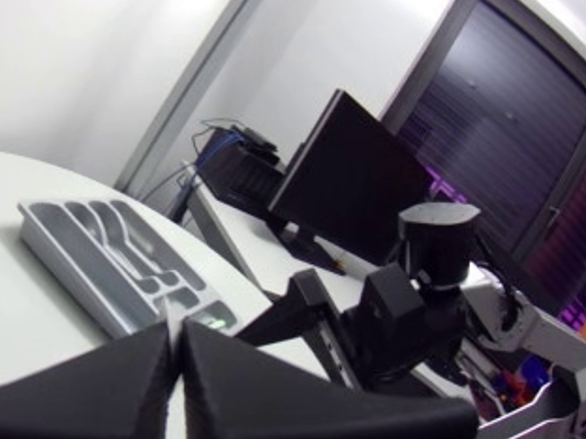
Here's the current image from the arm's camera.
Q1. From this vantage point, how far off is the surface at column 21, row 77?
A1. 0.72 meters

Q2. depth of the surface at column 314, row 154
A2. 1.33 meters

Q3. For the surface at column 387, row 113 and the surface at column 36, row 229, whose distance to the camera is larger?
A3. the surface at column 387, row 113

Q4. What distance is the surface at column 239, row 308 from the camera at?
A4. 0.88 meters

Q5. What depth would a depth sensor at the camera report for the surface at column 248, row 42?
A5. 1.87 meters

